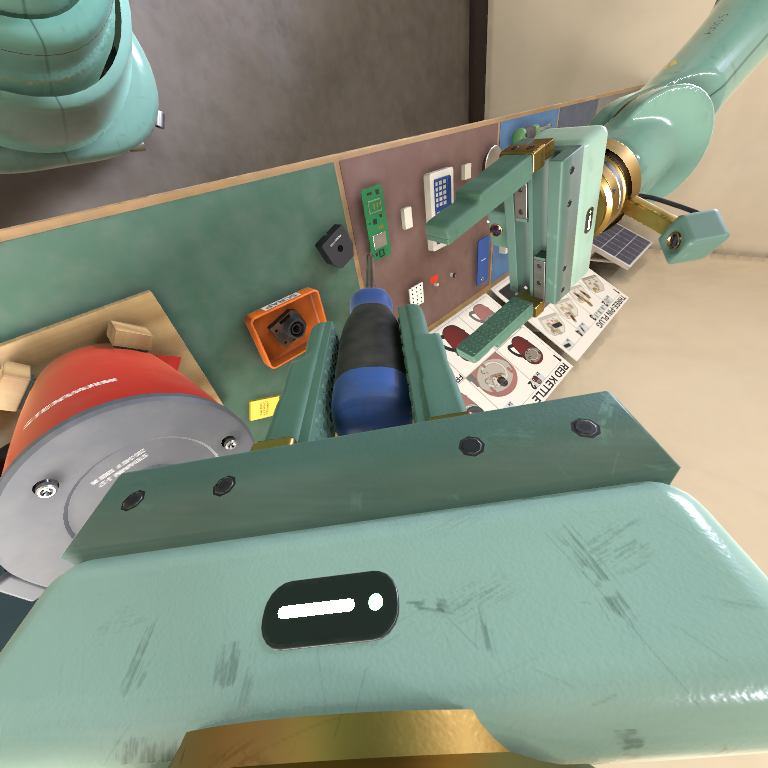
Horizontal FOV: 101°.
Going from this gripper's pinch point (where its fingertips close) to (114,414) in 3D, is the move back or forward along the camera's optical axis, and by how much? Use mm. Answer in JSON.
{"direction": "forward", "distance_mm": 48}

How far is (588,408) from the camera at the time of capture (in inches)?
2.41

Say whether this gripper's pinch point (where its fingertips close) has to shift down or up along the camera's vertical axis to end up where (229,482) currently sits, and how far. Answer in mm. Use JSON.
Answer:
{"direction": "down", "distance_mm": 45}

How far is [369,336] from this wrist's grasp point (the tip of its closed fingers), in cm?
2.4

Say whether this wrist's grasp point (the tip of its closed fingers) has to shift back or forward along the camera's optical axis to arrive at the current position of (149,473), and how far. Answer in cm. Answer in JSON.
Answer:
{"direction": "back", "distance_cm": 7.8}

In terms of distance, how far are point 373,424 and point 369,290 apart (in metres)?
0.09

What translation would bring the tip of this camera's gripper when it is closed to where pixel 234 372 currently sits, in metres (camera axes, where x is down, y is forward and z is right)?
(0.008, 0.311, -0.211)

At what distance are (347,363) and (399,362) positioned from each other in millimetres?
19

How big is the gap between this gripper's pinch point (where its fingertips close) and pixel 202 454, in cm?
18.8

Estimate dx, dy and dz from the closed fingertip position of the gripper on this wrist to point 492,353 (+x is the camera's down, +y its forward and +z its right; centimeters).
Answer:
(-5.0, 62.6, 27.3)

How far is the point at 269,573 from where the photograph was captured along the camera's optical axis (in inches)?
1.91

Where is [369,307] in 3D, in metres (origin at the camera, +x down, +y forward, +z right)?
(-0.037, 0.153, -0.007)

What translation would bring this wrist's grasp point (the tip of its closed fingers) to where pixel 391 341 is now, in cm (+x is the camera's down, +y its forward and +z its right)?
(0.8, -2.4, 1.0)

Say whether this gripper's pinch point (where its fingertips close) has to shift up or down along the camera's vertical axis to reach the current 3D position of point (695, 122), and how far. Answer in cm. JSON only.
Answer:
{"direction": "up", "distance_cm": 17.1}

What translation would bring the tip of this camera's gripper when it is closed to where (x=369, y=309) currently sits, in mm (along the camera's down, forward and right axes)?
(-11, -1, 0)

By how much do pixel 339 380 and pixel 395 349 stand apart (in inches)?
1.04

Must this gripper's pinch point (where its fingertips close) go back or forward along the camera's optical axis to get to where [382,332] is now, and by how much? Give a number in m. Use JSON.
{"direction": "back", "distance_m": 0.021}

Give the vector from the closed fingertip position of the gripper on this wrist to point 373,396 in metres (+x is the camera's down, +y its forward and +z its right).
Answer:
(0.029, -0.048, 0.003)

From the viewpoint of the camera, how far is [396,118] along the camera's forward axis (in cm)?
139.6

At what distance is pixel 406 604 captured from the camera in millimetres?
42
